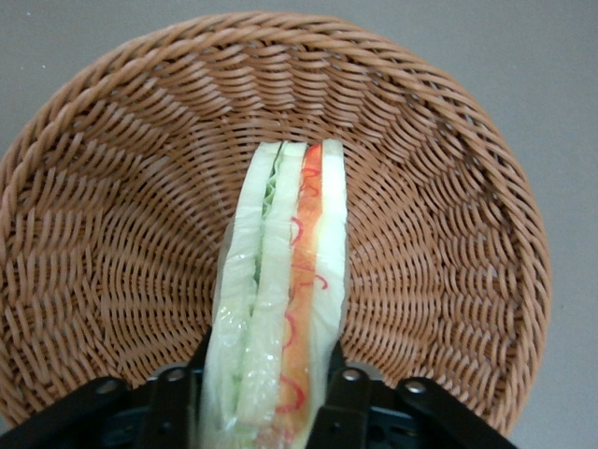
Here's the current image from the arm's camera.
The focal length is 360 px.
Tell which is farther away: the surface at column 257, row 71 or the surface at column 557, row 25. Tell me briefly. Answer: The surface at column 557, row 25 is deeper.
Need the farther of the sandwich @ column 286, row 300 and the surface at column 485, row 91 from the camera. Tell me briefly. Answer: The surface at column 485, row 91, it's more distant.
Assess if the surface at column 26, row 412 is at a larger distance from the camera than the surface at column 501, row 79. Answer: no
